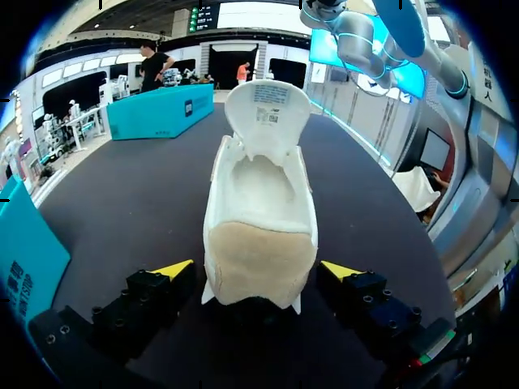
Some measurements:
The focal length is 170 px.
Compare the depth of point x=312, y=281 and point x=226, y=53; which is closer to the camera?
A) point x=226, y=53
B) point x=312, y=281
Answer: B
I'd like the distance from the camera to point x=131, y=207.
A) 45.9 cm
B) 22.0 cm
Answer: B
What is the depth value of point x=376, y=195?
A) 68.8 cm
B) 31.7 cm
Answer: B
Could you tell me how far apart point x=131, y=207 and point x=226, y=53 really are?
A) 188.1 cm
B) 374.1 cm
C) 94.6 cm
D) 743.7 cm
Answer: D
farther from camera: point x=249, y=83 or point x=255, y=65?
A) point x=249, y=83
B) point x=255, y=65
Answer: B
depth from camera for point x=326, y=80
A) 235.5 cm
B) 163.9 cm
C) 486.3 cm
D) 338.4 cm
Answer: C
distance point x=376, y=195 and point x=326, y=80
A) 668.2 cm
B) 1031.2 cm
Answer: A
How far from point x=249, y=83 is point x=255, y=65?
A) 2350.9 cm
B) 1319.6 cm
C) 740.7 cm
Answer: C
